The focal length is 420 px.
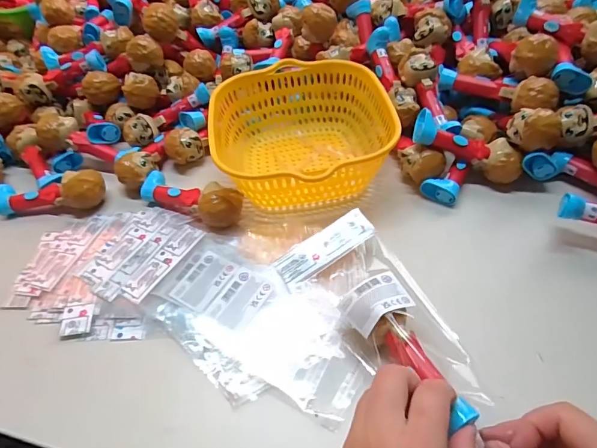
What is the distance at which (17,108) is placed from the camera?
0.537 metres

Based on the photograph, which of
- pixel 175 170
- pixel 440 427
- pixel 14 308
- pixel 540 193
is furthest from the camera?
pixel 175 170

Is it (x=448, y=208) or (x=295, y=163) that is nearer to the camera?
(x=448, y=208)

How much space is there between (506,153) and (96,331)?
0.443m

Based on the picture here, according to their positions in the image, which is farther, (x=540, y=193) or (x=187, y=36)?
(x=187, y=36)

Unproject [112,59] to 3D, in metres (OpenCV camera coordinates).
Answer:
(-0.259, -0.230, 0.583)

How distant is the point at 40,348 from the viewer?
0.375 metres

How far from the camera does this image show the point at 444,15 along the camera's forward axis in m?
0.506

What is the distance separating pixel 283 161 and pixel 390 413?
1.114 feet

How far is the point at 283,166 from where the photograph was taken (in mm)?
513

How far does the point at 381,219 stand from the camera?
456 millimetres

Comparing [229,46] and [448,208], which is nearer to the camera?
[448,208]

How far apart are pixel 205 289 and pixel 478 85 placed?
1.213 feet

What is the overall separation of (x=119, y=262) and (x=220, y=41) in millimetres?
359

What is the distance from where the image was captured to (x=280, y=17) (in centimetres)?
57.7

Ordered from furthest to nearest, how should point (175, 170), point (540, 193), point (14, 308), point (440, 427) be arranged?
point (175, 170)
point (540, 193)
point (14, 308)
point (440, 427)

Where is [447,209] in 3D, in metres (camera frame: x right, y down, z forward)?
(0.160, -0.015, 0.448)

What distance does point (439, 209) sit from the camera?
45.1cm

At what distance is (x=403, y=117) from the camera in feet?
1.575

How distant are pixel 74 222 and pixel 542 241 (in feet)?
1.657

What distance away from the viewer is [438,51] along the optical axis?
519mm

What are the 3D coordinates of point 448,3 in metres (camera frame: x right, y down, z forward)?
(0.180, -0.265, 0.503)

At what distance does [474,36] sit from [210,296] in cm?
45.0
